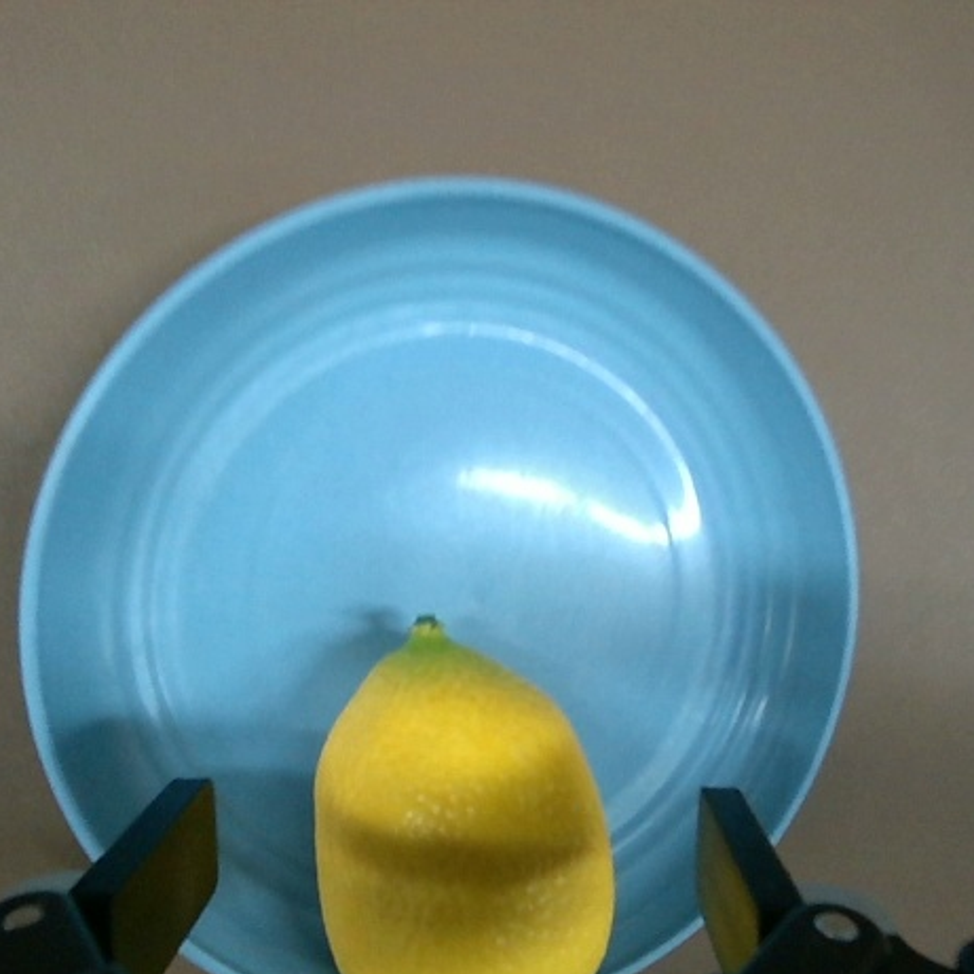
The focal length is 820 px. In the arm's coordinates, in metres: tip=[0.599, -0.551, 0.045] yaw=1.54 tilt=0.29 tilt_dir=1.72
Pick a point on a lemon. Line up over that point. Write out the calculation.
Lemon: pixel (463, 844)
Spot straight below the gripper: (458, 825)
Offset right in the picture ≈ -0.001 m
Offset up in the picture ≈ 0.001 m
Picture right, in the arm's axes = (cos(yaw), sin(yaw)) = (cos(1.54), sin(1.54)) = (0.031, 1.000)
Picture up, in the arm's axes = (-sin(yaw), cos(yaw)) = (-1.000, 0.031)
Move = offset right × picture right + offset up × picture up = -0.001 × (0.031, 1.000) + 0.001 × (-1.000, 0.031) = (-0.001, -0.001) m
New position = tip + move = (0.599, -0.551) + (-0.001, -0.001) = (0.598, -0.552) m
Distance to move = √((-0.001)² + (-0.001)²) = 0.001 m
Lined up before the move (within 0.02 m)? 0.001 < 0.02, so yes
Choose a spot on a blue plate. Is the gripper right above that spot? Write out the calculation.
Blue plate: pixel (476, 402)
Spot straight below the gripper: (458, 825)
Offset right in the picture ≈ 0.016 m
Offset up in the picture ≈ 0.089 m
Picture right, in the arm's axes = (cos(yaw), sin(yaw)) = (cos(1.54), sin(1.54)) = (0.031, 1.000)
Picture up, in the arm's axes = (-sin(yaw), cos(yaw)) = (-1.000, 0.031)
Move = offset right × picture right + offset up × picture up = 0.016 × (0.031, 1.000) + 0.089 × (-1.000, 0.031) = (-0.089, 0.019) m
New position = tip + move = (0.599, -0.551) + (-0.089, 0.019) = (0.510, -0.532) m
Distance to move = √((-0.089)² + 0.019²) = 0.091 m
Lined up (within 0.02 m)? 0.091 ≥ 0.02, so no
